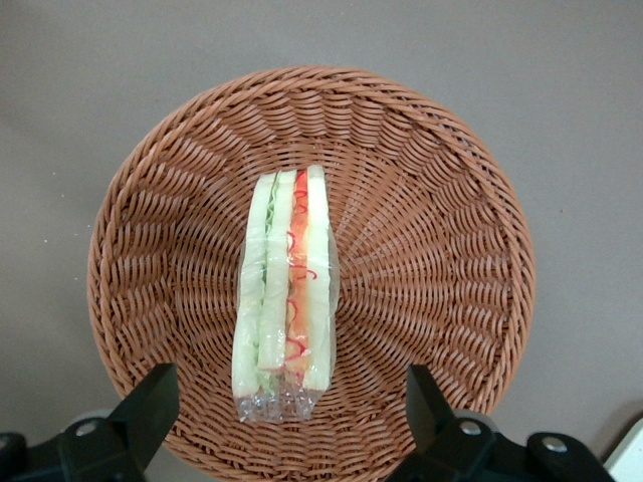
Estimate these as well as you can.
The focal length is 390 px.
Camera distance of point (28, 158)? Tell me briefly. Somewhere near 0.292 meters.
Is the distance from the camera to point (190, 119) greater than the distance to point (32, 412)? no
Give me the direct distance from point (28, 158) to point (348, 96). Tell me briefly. roughly 0.244 meters
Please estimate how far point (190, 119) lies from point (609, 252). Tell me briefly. Looks like 0.330 meters.
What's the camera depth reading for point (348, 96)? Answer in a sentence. That's 0.242 meters.
